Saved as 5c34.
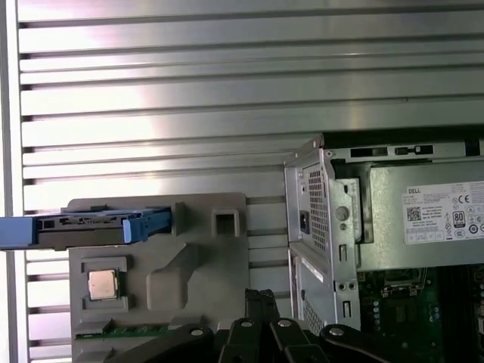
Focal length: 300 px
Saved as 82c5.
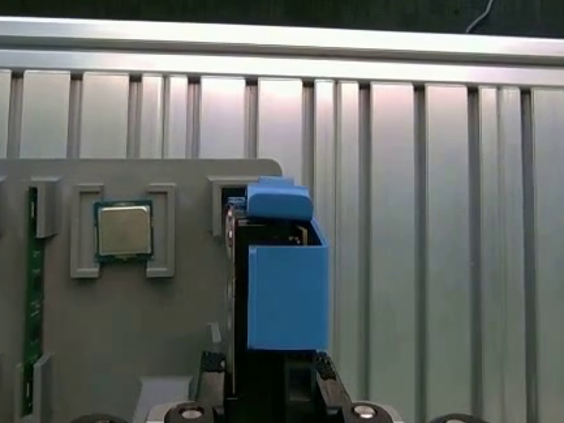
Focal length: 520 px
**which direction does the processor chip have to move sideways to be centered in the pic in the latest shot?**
Right

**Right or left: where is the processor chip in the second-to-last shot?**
Left

